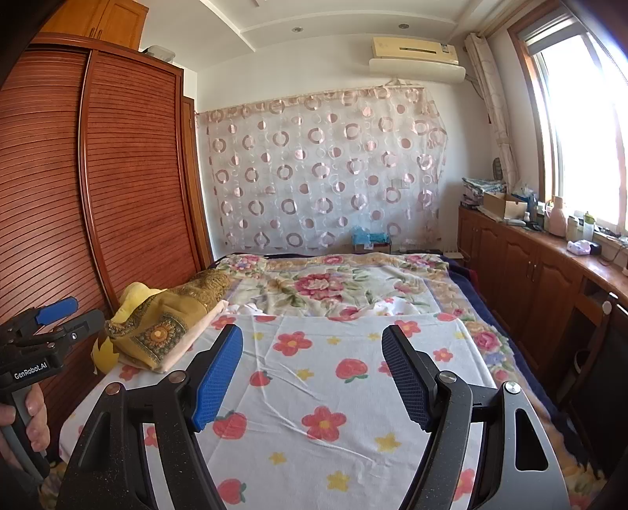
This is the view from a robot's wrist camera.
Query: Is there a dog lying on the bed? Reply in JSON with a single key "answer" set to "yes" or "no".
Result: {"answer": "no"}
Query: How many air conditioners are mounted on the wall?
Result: One
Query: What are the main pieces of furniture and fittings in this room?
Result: Bed, wardrobe, wooden cabinets, chair, air conditioner, curtains, window
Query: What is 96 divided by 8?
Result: 12
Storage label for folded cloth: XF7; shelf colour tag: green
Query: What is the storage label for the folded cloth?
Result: XF7
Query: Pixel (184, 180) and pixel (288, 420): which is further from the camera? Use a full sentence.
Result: Of pixel (184, 180) and pixel (288, 420), the more distant from the viewpoint is pixel (184, 180).
